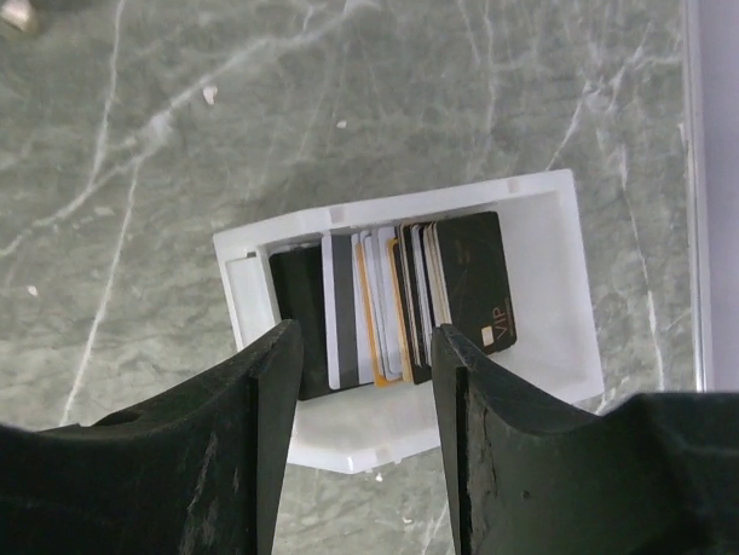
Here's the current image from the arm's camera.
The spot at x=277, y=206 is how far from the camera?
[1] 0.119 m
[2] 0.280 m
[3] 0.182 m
2
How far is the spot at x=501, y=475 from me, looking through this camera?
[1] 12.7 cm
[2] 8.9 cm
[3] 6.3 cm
3
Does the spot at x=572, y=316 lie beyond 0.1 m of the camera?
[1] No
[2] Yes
2
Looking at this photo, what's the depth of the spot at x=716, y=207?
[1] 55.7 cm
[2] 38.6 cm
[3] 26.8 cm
2
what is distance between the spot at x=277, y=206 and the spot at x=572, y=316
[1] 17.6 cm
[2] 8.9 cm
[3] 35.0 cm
1
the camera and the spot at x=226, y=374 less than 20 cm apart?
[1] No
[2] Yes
2
